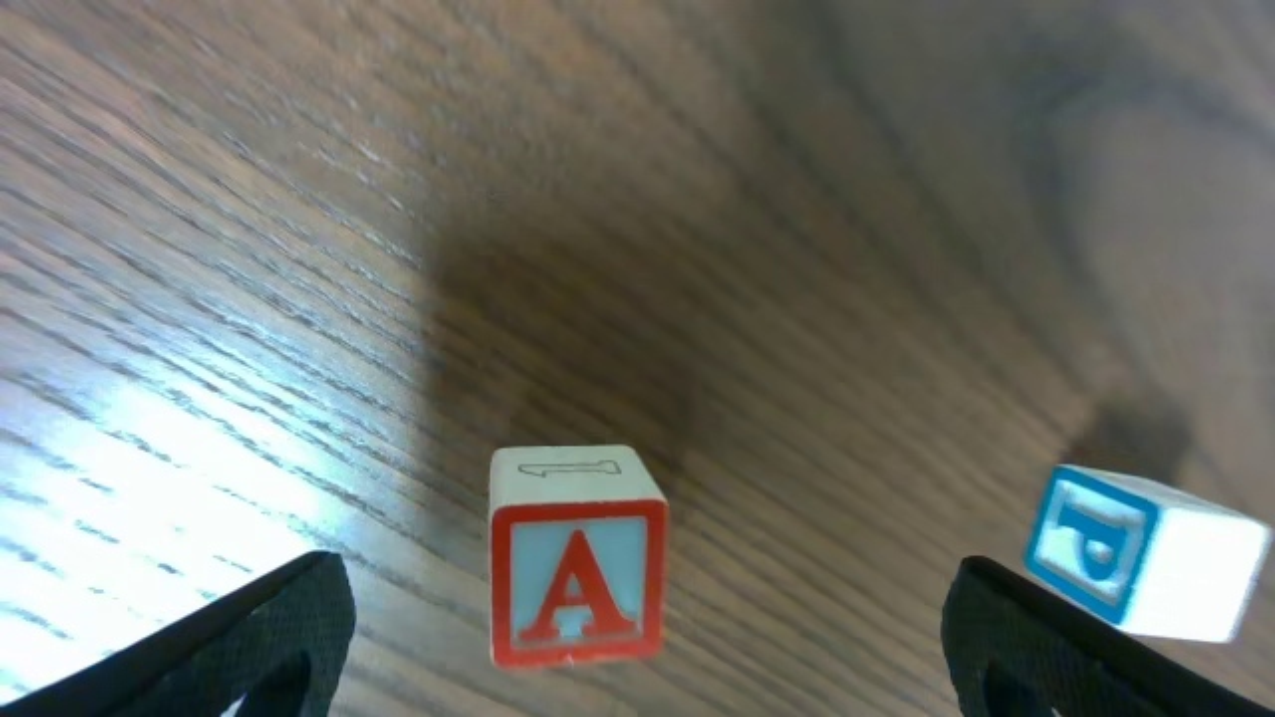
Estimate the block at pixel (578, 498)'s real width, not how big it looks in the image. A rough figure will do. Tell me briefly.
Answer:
Around 3 cm across.
